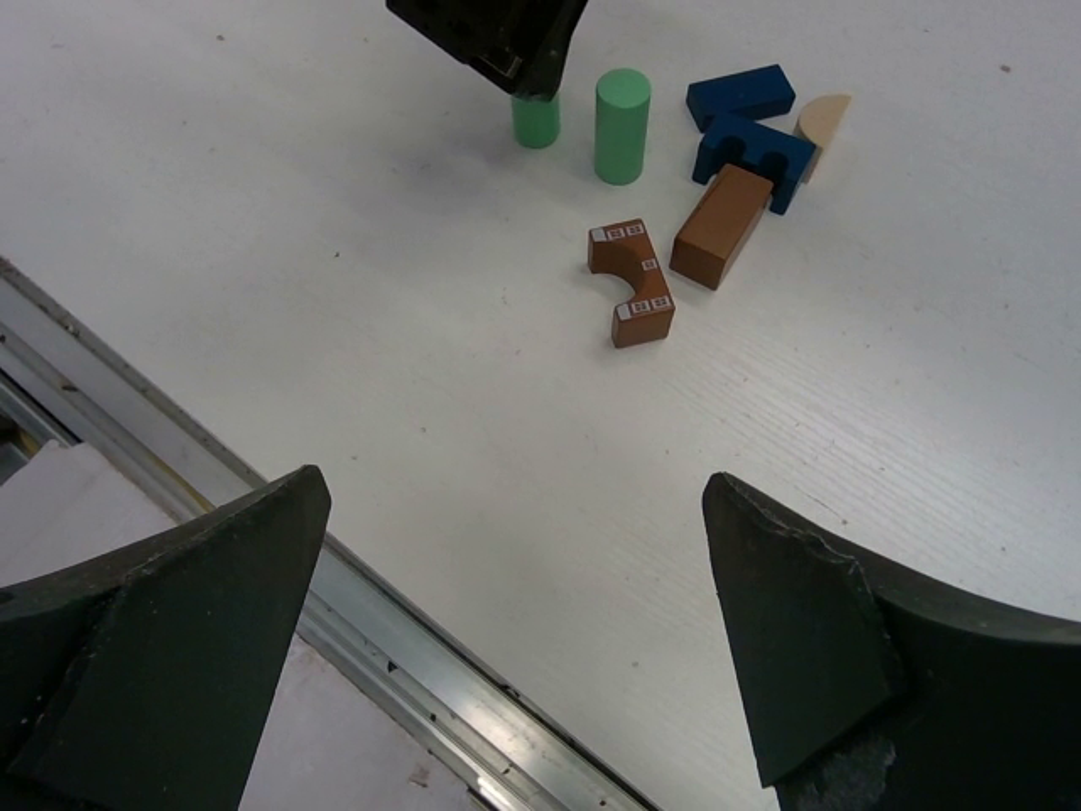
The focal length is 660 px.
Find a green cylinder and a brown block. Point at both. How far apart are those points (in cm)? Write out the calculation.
Green cylinder: pixel (625, 92), depth ≈ 34.8 cm
Brown block: pixel (620, 249), depth ≈ 35.2 cm
Gap in the image plane ≈ 8.3 cm
Depth gap = 35.2 - 34.8 = 0.4 cm
Distance = √(gap in the image plane² + depth gap²) = √(8.3² + 0.4²) = 8.3 cm
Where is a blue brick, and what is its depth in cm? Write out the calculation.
Pixel: (760, 93)
Edge pixels: (690, 109), (790, 87)
Size in the image = √((790 - 690)² + (109 - 87)²) = 102 px
Real size ≈ 6.3 cm
Depth = focal length × real size / size in the image = 660 × 6.3 / 102 = 40.8 cm
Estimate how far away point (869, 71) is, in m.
0.425
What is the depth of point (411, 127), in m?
0.426
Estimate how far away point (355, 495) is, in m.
0.335
